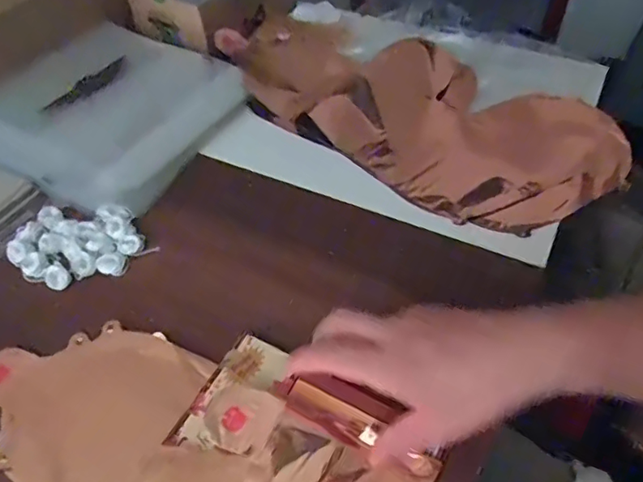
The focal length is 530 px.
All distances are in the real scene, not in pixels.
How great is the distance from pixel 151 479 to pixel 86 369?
101 mm

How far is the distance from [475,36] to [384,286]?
432 mm

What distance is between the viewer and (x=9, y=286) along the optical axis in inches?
17.26

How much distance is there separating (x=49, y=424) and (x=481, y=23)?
2.074ft

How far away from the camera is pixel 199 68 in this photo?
1.965 feet

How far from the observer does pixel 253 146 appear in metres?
0.544

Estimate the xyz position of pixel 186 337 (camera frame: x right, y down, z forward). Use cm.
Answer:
(-10.2, 7.3, 39.9)

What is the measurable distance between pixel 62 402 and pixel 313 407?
17.3 centimetres

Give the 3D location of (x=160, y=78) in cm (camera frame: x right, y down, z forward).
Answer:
(-18.0, -18.3, 60.7)

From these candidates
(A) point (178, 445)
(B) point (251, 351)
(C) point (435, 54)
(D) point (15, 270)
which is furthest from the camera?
(C) point (435, 54)

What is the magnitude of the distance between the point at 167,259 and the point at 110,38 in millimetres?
327

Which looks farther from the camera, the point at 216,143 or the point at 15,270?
the point at 216,143

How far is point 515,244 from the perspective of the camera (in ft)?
1.488

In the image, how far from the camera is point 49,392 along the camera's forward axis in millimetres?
374

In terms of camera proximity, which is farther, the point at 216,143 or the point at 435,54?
the point at 435,54

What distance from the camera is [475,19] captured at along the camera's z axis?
2.171ft

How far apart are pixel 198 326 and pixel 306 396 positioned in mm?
103

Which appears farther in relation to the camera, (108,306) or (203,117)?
(203,117)

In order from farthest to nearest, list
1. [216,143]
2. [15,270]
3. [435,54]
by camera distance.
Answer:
[435,54] > [216,143] > [15,270]

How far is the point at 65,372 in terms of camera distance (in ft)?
1.254

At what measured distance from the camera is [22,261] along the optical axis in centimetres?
45.1

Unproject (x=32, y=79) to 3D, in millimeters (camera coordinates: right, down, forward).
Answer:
(-308, -172, 581)

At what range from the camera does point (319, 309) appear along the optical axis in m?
0.402
